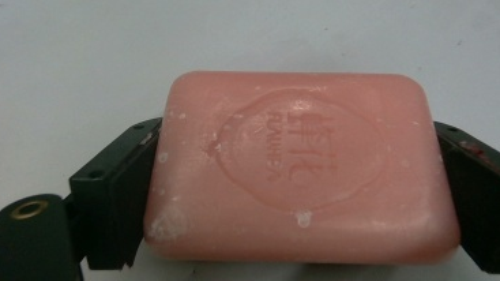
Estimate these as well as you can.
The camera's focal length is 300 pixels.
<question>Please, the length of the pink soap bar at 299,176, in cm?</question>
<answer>Roughly 7.2 cm.</answer>
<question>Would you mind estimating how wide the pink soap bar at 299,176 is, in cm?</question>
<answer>Roughly 4.7 cm.</answer>
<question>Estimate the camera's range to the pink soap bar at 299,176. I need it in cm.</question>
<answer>Roughly 7.0 cm.</answer>
